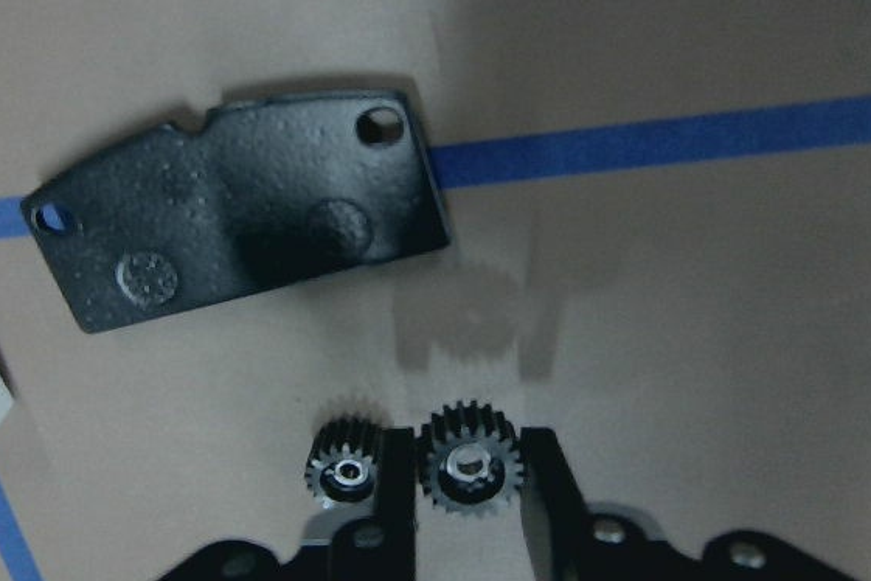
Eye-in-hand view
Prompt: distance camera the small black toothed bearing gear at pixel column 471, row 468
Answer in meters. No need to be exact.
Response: Approximately 0.15m.

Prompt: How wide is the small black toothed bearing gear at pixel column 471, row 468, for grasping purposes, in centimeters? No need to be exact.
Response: Approximately 2cm.

